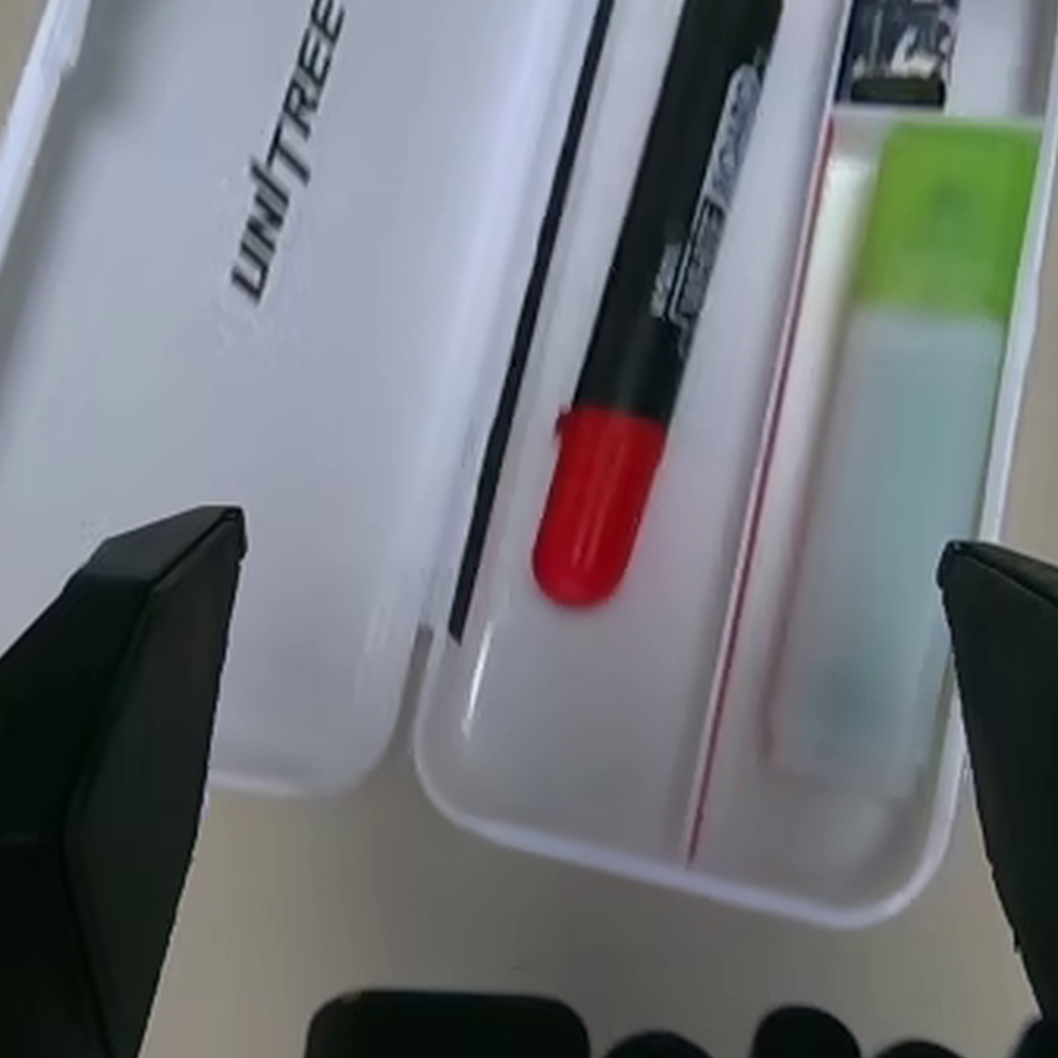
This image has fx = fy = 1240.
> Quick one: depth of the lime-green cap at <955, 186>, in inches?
About 8 inches
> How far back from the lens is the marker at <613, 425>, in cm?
About 21 centimeters
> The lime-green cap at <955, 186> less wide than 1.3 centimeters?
No
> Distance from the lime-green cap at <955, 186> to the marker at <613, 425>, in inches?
About 3 inches
